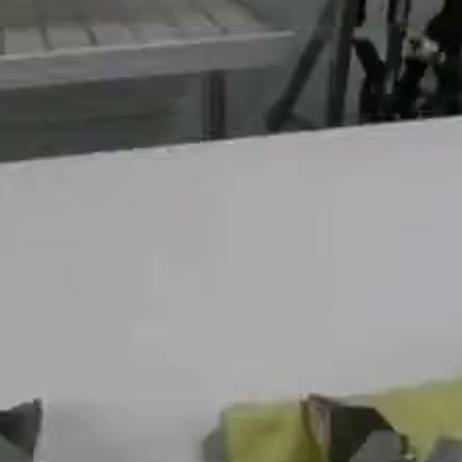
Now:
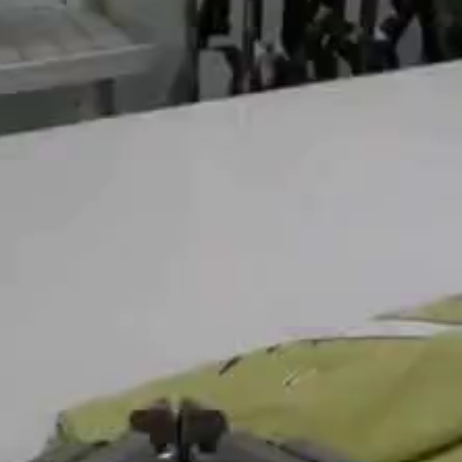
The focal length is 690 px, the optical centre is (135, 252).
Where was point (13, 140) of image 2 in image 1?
[154, 157]
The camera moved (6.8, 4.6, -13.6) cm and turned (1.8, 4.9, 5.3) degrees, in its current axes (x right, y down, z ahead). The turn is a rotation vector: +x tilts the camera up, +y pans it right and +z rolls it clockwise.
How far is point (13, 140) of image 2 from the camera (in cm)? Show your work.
Same point in image 1: (154, 157)
Lens distortion: small
Corrected for the turn = (154, 157) rotated by (-1.8, -4.9, -5.3) degrees = (87, 180)
Disparity in x = 87 - 13 = 74 px
Pixels from centre = 87 - 135 = -48 px
Depth = (focal length * move right - pixels from centre * move ahead) / disparity = (690 * 6.8 - (-48) * (-13.6)) / 74 = (4692 - 652.8) / 74 = 4039.2 / 74 = 54.6 cm
